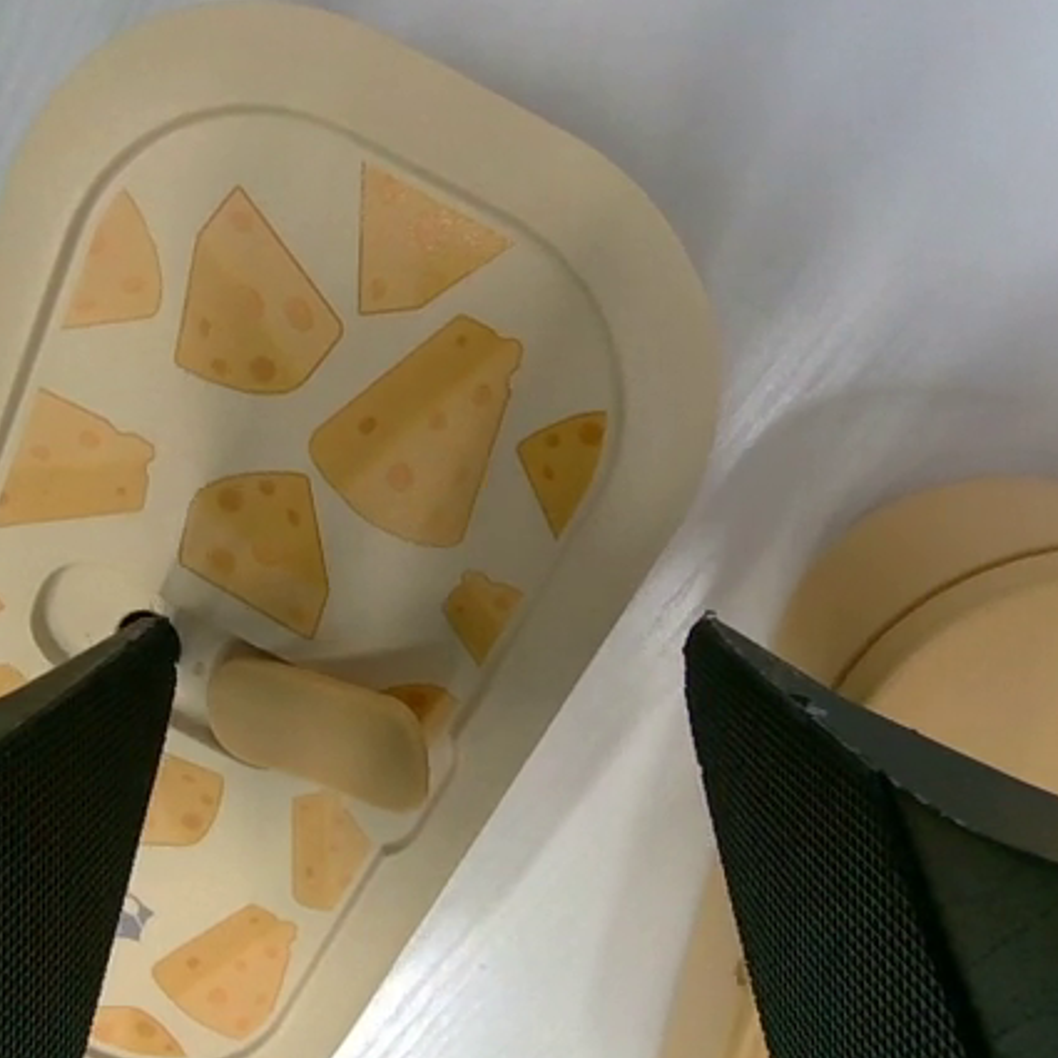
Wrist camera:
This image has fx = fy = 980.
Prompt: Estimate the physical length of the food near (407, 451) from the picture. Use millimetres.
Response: 29 mm

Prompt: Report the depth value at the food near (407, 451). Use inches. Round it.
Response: 5 in

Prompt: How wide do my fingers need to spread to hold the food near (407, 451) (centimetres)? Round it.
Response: 2 cm

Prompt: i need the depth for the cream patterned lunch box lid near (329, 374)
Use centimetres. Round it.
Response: 13 cm

